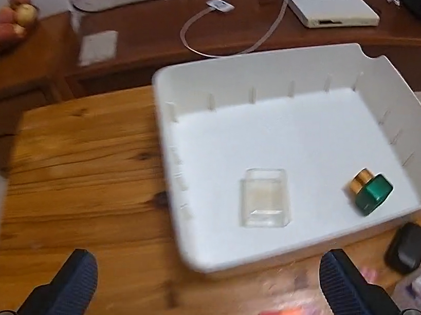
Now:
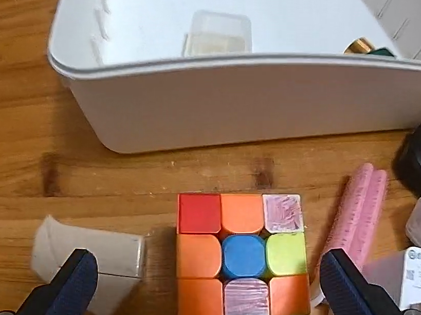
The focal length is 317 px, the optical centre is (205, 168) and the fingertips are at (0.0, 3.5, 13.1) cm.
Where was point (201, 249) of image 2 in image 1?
out of view
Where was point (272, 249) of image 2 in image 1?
out of view
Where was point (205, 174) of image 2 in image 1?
[265, 284]
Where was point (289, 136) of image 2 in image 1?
[315, 254]
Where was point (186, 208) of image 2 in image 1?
out of view
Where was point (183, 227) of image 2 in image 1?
out of view
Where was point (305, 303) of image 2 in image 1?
out of view
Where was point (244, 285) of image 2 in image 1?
out of view
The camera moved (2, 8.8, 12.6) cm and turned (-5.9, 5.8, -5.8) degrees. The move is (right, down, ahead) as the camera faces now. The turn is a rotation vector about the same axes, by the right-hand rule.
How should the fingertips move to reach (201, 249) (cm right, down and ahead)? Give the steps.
Same point in image 1: out of view, so can't triangulate
Depth: about 12.0 cm
Right of the camera = (x - centre x) * depth / focal length = (201 - 205) * 12.0 / 317 = -0.2 cm
Down from the camera = (y - centre y) * depth / focal length = (249 - 168) * 12.0 / 317 = 3.1 cm
From the fingertips = (right, down, depth) - fingertips = (-0.2, 3.1, 12.0) - (0.0, 3.5, 13.1) = (-0.2, -0.4, -1.1) cm
Between the fingers? yes
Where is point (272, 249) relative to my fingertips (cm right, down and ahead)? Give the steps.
Same point in image 1: out of view, so can't triangulate
Depth: about 12.2 cm
Right of the camera: about 2.7 cm
Down from the camera: about 3.3 cm
From the fingertips = (right, down, depth) - fingertips = (2.7, 3.3, 12.2) - (0.0, 3.5, 13.1) = (2.7, -0.2, -0.9) cm
Between the fingers? maybe
